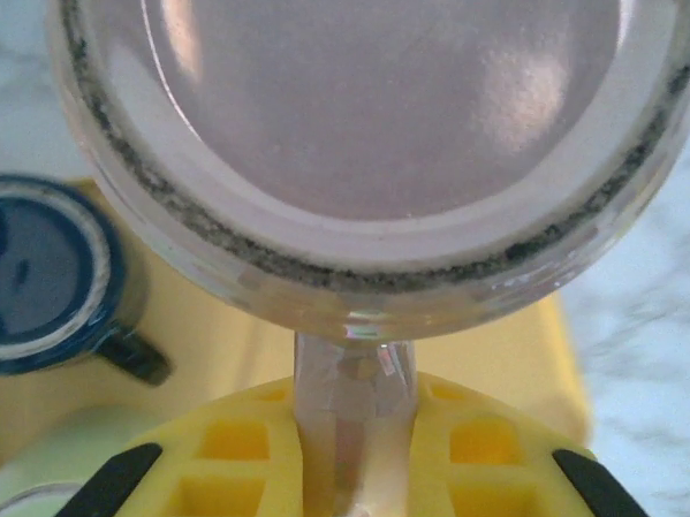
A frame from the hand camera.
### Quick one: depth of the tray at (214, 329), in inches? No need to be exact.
11 inches

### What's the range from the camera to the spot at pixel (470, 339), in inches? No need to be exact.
13 inches

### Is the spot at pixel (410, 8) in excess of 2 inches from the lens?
yes

